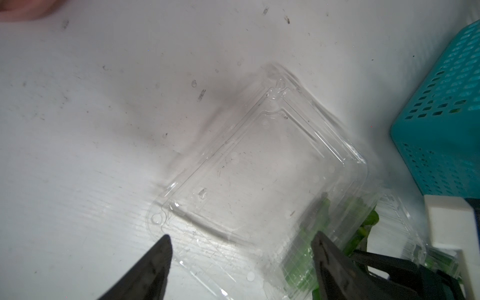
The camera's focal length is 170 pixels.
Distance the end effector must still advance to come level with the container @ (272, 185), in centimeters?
It's 8.2 cm.
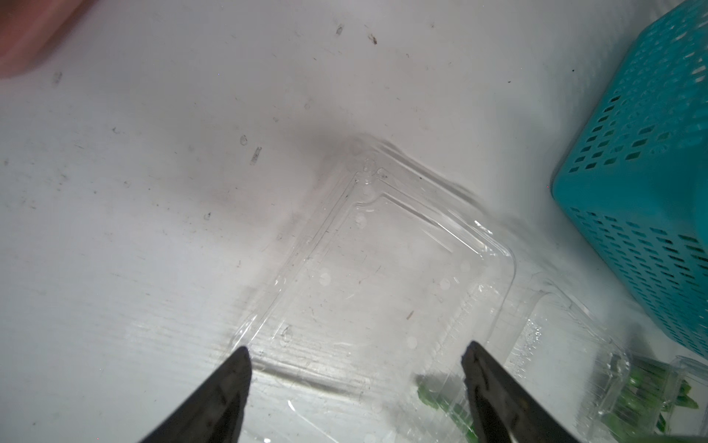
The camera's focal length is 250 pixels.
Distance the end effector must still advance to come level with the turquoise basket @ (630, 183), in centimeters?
It's 9.6 cm.
